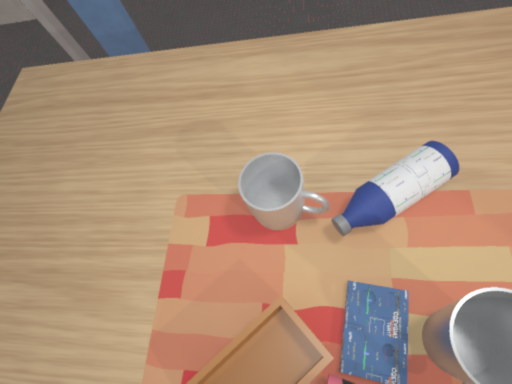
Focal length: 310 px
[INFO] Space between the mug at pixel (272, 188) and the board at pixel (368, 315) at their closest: 9.9 cm
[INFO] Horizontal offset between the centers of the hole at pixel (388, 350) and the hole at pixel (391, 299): 6.2 cm
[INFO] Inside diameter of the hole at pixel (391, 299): 1.8 cm
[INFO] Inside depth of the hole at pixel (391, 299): 0.3 cm
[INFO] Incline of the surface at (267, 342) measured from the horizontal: 0 degrees
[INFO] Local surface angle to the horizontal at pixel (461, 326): 0 degrees
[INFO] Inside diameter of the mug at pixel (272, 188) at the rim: 8.4 cm
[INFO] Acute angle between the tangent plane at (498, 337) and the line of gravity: 4 degrees
